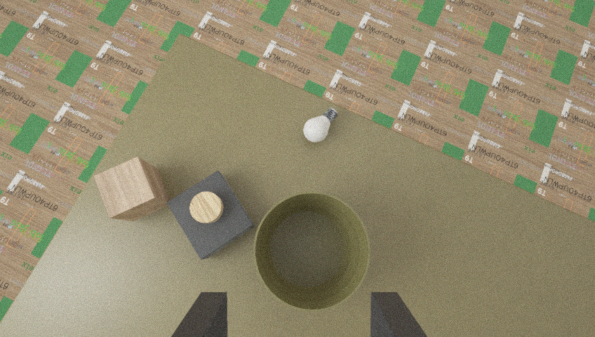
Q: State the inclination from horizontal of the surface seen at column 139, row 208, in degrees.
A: about 89°
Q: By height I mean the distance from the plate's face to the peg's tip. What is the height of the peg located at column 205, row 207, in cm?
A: about 1.2 cm
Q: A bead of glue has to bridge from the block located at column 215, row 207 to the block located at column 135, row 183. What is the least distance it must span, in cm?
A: about 0.5 cm
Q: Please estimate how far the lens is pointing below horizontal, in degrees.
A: about 78°
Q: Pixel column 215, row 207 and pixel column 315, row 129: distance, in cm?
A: about 13.5 cm
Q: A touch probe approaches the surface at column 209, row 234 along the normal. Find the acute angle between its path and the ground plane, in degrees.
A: about 90°
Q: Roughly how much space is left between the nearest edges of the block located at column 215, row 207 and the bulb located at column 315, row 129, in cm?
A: about 10.1 cm
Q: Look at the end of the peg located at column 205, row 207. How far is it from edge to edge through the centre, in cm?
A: about 3.1 cm
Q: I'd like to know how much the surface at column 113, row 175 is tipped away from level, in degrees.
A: about 0°
